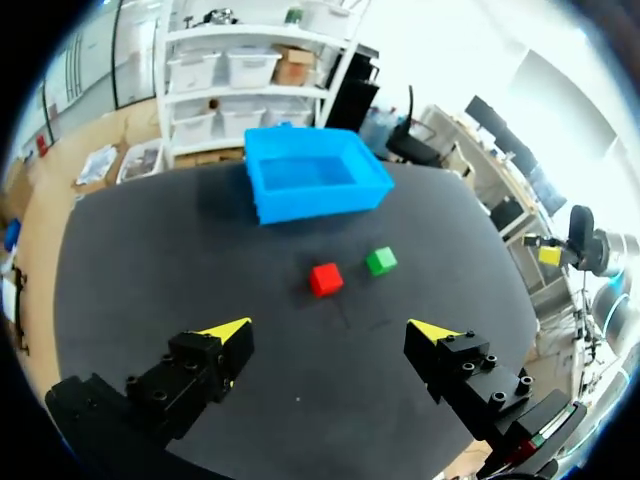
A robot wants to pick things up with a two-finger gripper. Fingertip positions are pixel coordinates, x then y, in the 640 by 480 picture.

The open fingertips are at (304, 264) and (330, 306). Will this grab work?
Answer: Yes

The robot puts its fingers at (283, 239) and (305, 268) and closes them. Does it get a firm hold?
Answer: No

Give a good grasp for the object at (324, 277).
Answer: [[315, 261], [324, 306]]

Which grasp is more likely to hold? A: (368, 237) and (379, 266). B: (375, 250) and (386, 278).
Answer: B

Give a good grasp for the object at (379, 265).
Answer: [[362, 248], [395, 278]]

